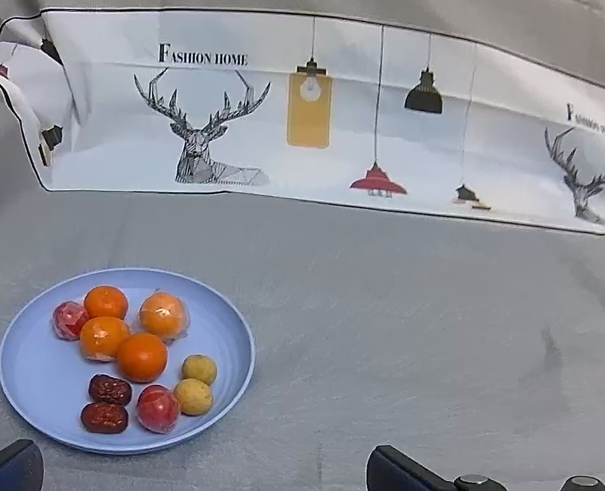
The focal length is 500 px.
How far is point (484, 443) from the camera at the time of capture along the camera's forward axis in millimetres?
358

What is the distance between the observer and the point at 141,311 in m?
0.390

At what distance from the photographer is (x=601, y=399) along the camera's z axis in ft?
1.354

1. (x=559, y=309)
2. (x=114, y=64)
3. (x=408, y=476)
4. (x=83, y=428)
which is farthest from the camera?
(x=114, y=64)

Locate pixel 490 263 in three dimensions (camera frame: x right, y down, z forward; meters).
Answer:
(0.230, 0.015, 0.586)

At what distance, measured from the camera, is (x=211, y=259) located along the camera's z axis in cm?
51.2

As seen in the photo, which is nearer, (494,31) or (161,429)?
(161,429)

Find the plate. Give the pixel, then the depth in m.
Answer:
(35,375), 0.337 m

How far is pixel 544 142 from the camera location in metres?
0.725

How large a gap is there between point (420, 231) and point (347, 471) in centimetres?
36.5

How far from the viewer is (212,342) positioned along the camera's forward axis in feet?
1.311

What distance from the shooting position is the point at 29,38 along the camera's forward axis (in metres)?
0.637

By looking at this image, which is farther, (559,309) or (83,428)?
(559,309)

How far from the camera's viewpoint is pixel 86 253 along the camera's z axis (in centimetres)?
49.2

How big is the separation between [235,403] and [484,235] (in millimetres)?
442

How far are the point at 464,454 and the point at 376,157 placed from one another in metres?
0.471

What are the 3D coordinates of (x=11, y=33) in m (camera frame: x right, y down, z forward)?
(-0.429, -0.356, 0.646)

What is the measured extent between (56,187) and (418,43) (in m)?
0.541
